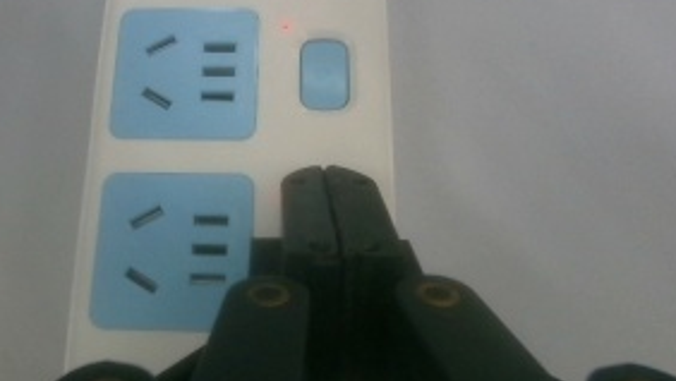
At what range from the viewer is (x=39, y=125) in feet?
0.47

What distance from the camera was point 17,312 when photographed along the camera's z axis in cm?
13.1

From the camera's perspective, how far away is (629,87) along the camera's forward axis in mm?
162

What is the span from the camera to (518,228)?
14.9 centimetres

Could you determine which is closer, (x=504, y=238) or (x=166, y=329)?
(x=166, y=329)

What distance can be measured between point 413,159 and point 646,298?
70 mm

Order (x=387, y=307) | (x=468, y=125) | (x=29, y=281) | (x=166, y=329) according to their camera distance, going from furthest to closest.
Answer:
(x=468, y=125) → (x=29, y=281) → (x=166, y=329) → (x=387, y=307)

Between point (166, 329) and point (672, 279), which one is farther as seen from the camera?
point (672, 279)

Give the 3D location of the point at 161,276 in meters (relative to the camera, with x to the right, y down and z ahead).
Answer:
(-0.038, 0.018, 0.109)

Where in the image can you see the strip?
(243, 128)

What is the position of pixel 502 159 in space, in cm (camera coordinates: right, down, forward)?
(4.6, -0.9, 15.3)

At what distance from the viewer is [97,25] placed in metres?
0.15

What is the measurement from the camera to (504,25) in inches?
6.45

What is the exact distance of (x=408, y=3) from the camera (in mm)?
163

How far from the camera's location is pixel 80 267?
108 millimetres

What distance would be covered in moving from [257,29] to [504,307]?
0.10 metres

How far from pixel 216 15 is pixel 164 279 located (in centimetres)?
6.4

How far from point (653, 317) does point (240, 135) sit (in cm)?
11.7
